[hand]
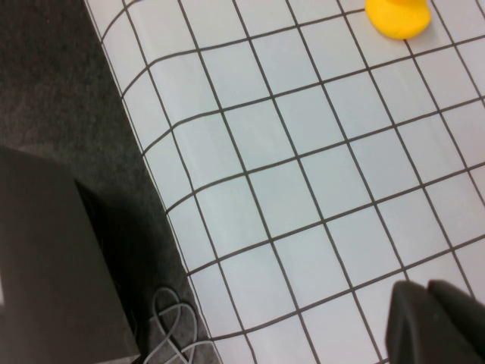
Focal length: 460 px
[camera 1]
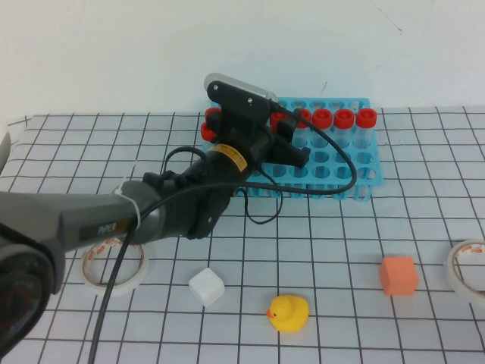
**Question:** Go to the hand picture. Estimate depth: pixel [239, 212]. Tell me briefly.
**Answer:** The camera is 12 inches from pixel [239, 212].

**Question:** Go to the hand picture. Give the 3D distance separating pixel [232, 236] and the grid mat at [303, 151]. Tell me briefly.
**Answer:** Best guess: 3 inches.

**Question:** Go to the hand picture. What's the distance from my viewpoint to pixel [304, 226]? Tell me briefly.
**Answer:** Maybe 13 inches.

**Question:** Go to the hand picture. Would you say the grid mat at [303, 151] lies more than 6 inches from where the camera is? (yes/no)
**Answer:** Yes

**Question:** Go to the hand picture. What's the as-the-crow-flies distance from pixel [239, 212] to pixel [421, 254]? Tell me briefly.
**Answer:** Somewhere around 5 inches.

